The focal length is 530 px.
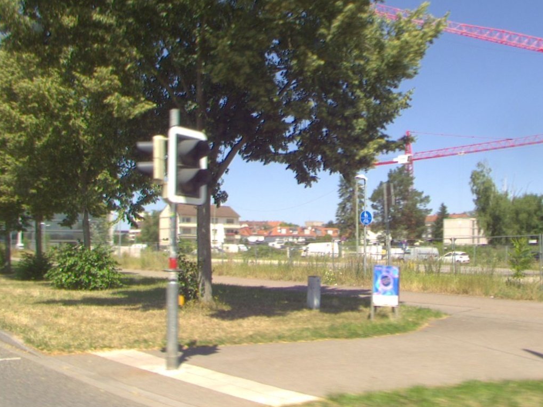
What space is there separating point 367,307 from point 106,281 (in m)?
12.4

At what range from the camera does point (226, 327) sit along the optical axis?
10920mm

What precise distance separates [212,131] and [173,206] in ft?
20.4

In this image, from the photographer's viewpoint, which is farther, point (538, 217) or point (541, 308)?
point (538, 217)

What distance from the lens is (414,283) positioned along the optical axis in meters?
19.3

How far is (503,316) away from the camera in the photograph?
12.1 metres

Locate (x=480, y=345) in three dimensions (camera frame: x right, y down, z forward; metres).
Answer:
(3.62, 2.36, 8.79)

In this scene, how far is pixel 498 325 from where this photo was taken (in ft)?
35.4

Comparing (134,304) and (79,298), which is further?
(79,298)

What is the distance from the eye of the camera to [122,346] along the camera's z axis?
353 inches

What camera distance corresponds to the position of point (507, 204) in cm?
6954

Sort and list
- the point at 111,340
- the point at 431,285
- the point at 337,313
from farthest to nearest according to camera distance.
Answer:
the point at 431,285
the point at 337,313
the point at 111,340

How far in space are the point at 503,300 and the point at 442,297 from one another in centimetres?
196

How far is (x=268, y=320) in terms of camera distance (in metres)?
11.8

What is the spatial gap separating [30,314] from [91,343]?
13.7 feet

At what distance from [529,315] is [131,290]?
48.1 feet

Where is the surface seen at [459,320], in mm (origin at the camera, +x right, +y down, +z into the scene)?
(4282, 2564, 11615)

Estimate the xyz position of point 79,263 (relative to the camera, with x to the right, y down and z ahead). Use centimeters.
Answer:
(-795, 241, 2220)

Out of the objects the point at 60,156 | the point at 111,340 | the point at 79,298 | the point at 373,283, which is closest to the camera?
the point at 111,340

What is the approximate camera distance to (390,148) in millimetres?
13073

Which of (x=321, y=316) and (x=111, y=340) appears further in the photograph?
(x=321, y=316)

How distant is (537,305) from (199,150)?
10237mm

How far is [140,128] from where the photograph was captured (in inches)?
608
